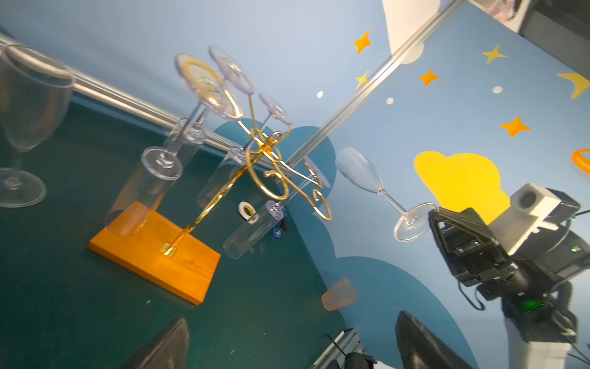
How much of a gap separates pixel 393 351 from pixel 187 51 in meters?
1.05

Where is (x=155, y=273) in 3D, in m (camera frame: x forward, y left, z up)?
(0.375, 0.244, -0.113)

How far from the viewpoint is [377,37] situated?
0.69m

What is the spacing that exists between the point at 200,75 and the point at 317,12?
52.7cm

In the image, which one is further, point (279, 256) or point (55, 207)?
point (279, 256)

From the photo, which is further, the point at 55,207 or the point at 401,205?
the point at 401,205

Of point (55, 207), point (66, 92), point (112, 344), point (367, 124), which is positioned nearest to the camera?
point (66, 92)

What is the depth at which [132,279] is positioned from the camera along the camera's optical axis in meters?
0.36

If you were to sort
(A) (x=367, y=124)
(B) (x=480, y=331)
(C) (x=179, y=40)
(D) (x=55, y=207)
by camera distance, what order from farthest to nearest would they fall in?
(A) (x=367, y=124), (B) (x=480, y=331), (C) (x=179, y=40), (D) (x=55, y=207)

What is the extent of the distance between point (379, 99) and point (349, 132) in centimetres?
16.0

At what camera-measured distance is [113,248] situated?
346mm

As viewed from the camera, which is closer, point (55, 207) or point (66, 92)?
point (66, 92)

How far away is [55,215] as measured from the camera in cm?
32.9

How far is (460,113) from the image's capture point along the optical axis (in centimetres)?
68.2

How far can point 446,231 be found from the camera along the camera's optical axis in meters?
0.30

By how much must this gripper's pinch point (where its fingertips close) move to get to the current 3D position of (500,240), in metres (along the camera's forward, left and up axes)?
(0.194, -0.294, 0.007)

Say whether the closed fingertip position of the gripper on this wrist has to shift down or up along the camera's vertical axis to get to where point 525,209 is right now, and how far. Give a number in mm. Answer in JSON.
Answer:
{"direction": "up", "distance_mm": 47}

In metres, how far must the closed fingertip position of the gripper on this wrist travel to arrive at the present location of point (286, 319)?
0.54

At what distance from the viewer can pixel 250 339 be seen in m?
0.47

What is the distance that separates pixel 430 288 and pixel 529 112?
22.18 inches

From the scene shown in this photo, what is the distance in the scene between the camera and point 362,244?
0.82m

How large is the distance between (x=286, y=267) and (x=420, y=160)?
59.1 cm

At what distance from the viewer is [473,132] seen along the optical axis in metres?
0.66

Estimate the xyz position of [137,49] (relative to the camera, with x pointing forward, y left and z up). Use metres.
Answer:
(0.448, 0.330, 0.316)

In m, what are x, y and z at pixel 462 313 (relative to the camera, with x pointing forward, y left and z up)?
(0.637, -0.534, -0.310)

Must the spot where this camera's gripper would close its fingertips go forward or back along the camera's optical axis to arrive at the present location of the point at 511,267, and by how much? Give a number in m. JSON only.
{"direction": "forward", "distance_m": 0.181}

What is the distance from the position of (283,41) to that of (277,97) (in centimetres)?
16.3
